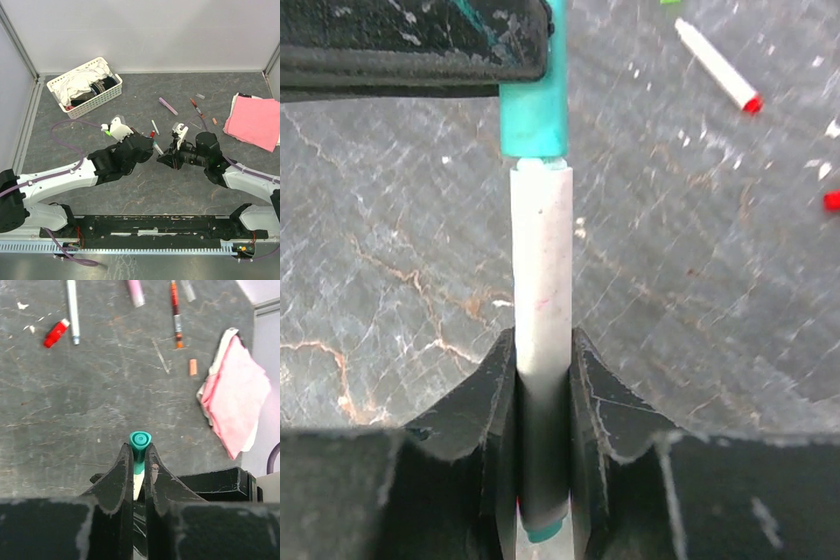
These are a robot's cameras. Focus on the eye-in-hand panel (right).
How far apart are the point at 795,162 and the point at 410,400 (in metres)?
0.241

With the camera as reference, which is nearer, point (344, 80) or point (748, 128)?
point (344, 80)

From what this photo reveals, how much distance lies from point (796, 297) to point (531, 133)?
0.626 ft

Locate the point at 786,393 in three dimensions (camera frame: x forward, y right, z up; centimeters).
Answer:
(22.6, 10.1, -5.1)

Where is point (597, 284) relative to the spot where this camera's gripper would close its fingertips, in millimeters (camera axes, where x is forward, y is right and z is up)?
(119, 24, 15)

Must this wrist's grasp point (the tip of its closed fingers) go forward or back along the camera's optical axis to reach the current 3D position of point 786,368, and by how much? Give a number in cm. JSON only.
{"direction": "forward", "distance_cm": 8.0}

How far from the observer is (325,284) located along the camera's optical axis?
319 mm

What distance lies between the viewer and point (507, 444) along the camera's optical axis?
0.084 m

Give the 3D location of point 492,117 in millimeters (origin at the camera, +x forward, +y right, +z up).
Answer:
(330, -45, 107)

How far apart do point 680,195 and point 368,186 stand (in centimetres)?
20.6

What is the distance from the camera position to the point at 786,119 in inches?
10.77

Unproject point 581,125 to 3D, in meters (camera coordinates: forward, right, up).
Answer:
(0.308, 0.013, 0.094)

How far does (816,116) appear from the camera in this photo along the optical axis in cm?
27.0

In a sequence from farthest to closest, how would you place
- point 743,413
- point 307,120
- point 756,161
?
point 307,120
point 756,161
point 743,413

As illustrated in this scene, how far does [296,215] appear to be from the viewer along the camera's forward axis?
347mm

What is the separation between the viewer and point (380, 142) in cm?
34.9

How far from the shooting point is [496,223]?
0.983ft

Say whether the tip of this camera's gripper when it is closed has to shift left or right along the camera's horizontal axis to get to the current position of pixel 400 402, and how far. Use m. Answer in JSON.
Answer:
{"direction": "left", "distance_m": 0.083}

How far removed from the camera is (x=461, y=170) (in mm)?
321

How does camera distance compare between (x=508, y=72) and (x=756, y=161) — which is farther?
(x=756, y=161)

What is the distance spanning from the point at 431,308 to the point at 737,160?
0.189 meters

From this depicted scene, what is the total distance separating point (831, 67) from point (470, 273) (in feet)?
0.755

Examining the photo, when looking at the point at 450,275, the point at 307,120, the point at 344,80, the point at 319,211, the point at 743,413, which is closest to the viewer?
the point at 344,80

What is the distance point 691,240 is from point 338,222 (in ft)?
0.749

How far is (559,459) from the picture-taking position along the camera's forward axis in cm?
11.3

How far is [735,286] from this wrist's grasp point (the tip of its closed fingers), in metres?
0.135

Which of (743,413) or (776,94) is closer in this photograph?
(743,413)
